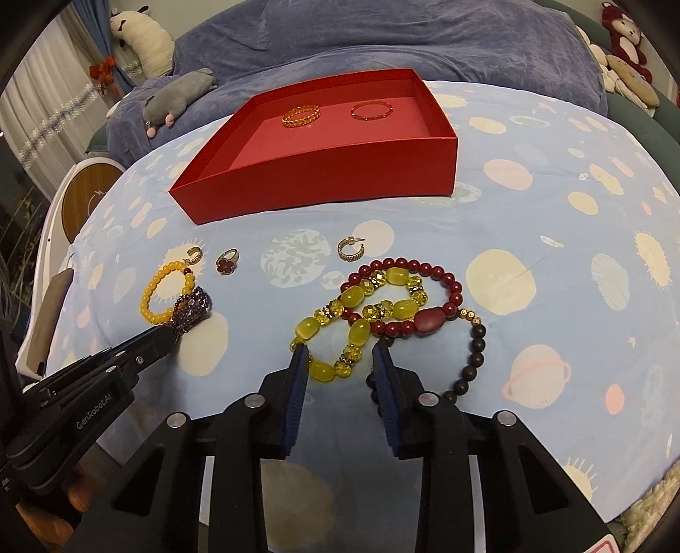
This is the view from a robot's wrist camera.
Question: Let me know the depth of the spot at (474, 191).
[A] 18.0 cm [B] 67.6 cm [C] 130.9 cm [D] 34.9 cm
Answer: A

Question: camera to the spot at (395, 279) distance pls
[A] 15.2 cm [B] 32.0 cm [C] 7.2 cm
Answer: A

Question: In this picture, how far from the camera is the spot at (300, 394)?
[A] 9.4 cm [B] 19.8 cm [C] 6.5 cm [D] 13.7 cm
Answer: A

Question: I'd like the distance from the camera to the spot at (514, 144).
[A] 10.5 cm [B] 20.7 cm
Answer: B

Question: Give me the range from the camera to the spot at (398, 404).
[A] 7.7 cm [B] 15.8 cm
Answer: A

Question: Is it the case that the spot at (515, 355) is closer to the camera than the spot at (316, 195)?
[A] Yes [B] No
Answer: A

